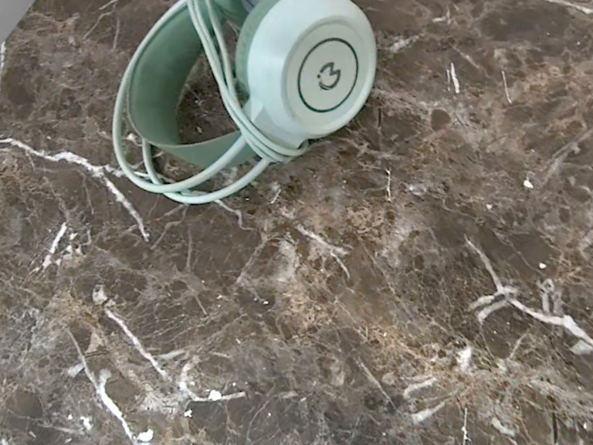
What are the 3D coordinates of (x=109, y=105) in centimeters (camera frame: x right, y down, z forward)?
(-16.5, -10.2, 54.6)

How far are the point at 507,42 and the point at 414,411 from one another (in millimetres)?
268

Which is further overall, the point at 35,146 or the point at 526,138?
the point at 35,146

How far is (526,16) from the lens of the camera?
0.382 meters

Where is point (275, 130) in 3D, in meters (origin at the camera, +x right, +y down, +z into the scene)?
(-0.011, -0.061, 0.387)

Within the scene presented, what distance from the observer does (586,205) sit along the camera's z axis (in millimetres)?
317

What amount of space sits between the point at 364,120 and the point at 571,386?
0.794 ft

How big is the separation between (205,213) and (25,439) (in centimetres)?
21.0

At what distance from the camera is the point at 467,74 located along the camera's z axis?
38.8 cm

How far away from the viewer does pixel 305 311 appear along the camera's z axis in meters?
0.387

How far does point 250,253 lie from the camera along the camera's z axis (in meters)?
0.424

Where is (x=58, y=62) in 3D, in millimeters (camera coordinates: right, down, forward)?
(-226, -149, 599)

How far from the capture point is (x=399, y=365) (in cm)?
34.3

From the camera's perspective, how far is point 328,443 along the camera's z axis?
349 mm

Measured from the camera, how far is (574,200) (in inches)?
12.65

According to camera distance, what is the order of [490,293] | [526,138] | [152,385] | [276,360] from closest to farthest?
1. [490,293]
2. [526,138]
3. [276,360]
4. [152,385]

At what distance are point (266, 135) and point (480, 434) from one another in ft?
0.779

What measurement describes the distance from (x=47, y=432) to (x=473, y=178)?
370mm

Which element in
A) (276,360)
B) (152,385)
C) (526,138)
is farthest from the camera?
(152,385)

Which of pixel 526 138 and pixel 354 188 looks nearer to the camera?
pixel 526 138

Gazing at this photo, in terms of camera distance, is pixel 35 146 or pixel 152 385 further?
pixel 35 146

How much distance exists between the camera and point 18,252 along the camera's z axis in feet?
1.743

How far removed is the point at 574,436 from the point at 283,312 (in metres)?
0.214
